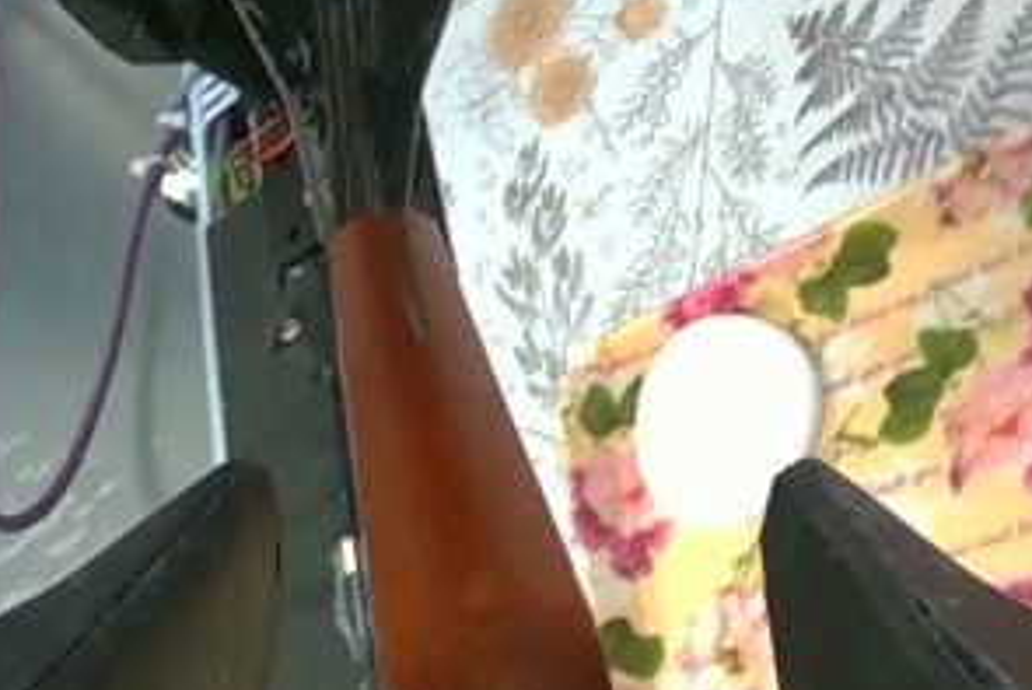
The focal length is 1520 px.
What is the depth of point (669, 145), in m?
0.511
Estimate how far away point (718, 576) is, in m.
0.435
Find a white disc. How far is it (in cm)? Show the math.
Location: (736, 380)
Opposite edges: (710, 528), (745, 317)
Apparent span = √((745 − 710)² + (528 − 317)²) = 214 px
True span ≈ 6.3 cm
Depth = focal length × true span ÷ apparent span = 1520 × 6.3 ÷ 214 = 44.7 cm
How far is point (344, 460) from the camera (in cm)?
55.2
